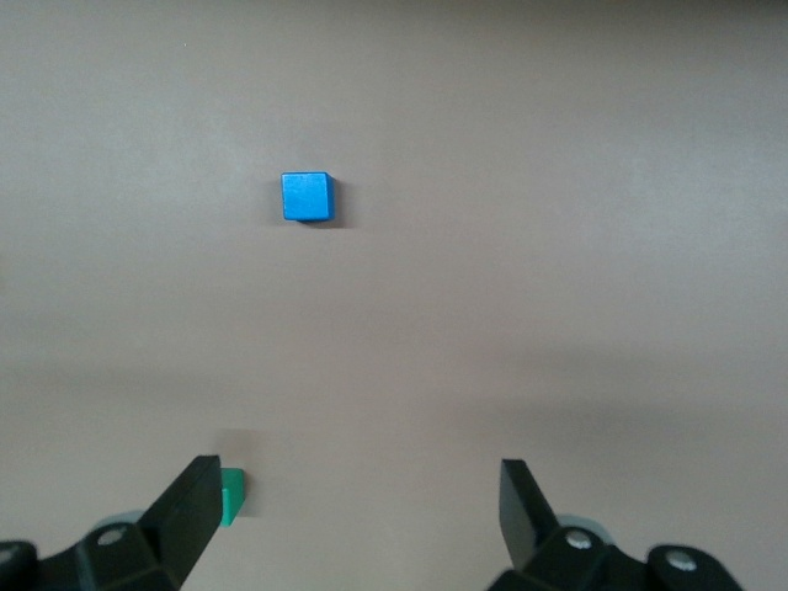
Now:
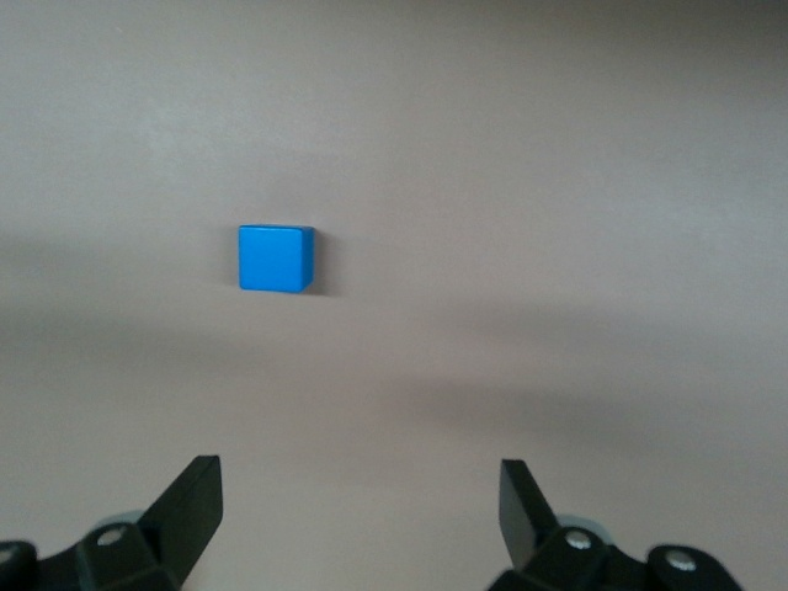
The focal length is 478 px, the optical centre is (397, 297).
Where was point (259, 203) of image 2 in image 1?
[291, 162]
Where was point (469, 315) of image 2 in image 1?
[453, 235]
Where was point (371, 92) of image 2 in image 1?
[368, 75]
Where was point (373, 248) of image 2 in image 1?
[377, 189]
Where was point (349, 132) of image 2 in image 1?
[353, 105]
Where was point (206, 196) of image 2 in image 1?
[252, 160]
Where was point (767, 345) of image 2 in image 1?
[680, 241]
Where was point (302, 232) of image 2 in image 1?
[326, 175]
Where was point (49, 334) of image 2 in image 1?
[139, 273]
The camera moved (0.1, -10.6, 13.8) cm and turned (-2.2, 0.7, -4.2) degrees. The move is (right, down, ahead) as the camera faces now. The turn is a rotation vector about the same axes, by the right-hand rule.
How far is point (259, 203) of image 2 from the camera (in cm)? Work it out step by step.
In image 1: (291, 162)
Lens distortion: small
Without the rotation = (291, 162) rotated by (2.2, -0.7, 4.2) degrees = (295, 134)
Disparity in y = 134 - 203 = -69 px
Pixels from centre = 134 - 297 = -163 px
Depth = (focal length × move down - pixels from centre × move ahead) / disparity = (478 × (-10.6) - (-163) × 13.8) / (-69) = (-5066.8 - (-2249.4)) / (-69) = -2817.4 / (-69) = 40.8 cm
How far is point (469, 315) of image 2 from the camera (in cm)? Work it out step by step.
In image 1: (453, 235)
Lens distortion: small
Without the rotation = (453, 235) rotated by (2.2, -0.7, 4.2) degrees = (452, 220)
Disparity in y = 220 - 315 = -95 px
Pixels from centre = 220 - 297 = -77 px
Depth = (focal length × move down - pixels from centre × move ahead) / disparity = (478 × (-10.6) - (-77) × 13.8) / (-95) = (-5066.8 - (-1062.6)) / (-95) = -4004.2 / (-95) = 42.1 cm
